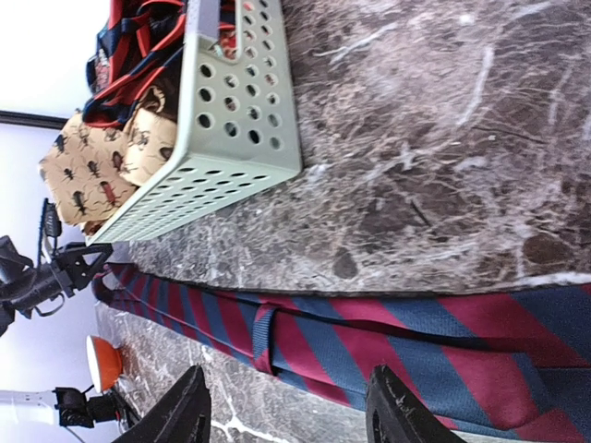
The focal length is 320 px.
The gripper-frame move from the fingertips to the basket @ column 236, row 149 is 2.5 cm left, 5.4 cm up and 8.7 cm forward.
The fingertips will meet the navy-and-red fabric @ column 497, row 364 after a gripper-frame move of 8.0 cm right, 0.3 cm down and 0.0 cm back.
